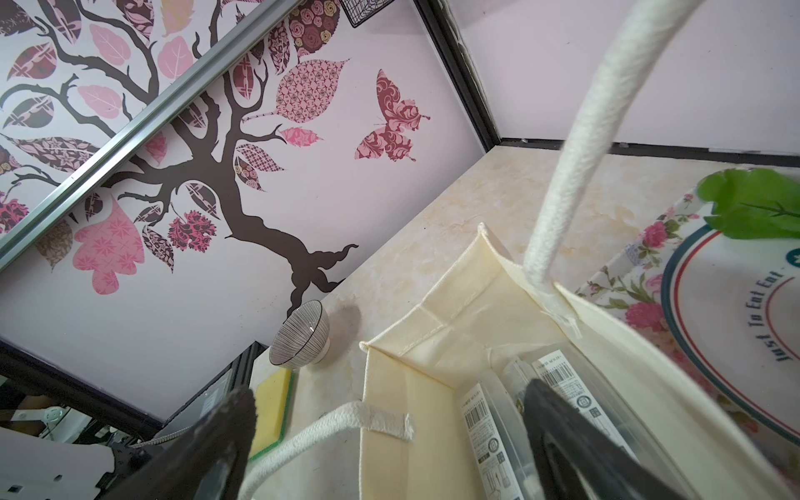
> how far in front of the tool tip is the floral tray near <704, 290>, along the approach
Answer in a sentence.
Only counting the approach direction, the floral tray near <704, 290> is forward of the fingertip plane by 12.3 cm.
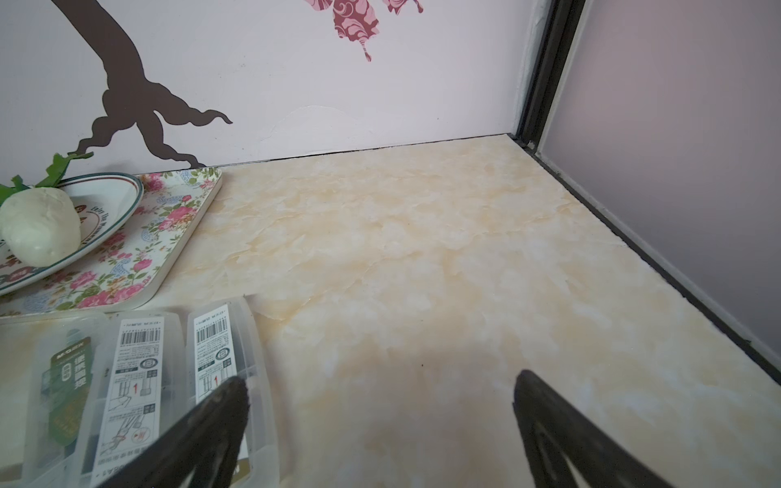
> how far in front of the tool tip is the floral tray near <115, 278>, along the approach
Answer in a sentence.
Only counting the approach direction, the floral tray near <115, 278> is forward of the fingertip plane by 14.9 cm.
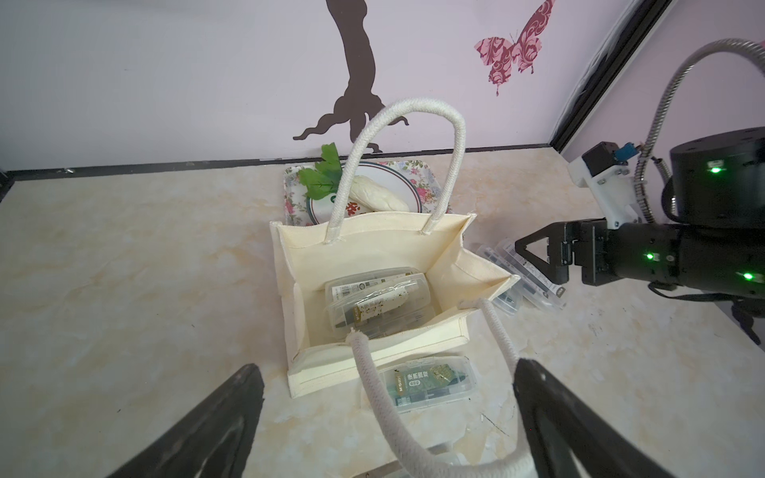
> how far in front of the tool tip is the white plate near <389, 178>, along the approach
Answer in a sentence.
Only counting the approach direction, the white plate near <389, 178> is forward of the fingertip plane by 43.9 cm.
